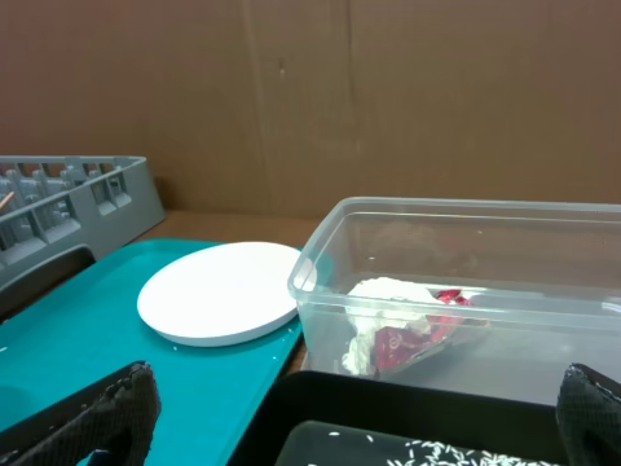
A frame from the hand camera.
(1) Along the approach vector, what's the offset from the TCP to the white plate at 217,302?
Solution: 11.9 inches.
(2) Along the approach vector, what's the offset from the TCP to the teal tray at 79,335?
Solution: 10.3 inches.
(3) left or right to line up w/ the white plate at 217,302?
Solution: Left.
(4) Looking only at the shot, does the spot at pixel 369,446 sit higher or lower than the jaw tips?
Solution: Lower.
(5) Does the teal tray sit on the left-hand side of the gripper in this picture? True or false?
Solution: True.
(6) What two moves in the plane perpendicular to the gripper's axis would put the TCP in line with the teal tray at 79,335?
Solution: 11.0 inches left, 7.7 inches down.
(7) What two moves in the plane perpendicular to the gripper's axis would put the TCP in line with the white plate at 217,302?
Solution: 5.9 inches left, 7.2 inches down.
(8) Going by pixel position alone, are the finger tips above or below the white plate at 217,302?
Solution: Below.
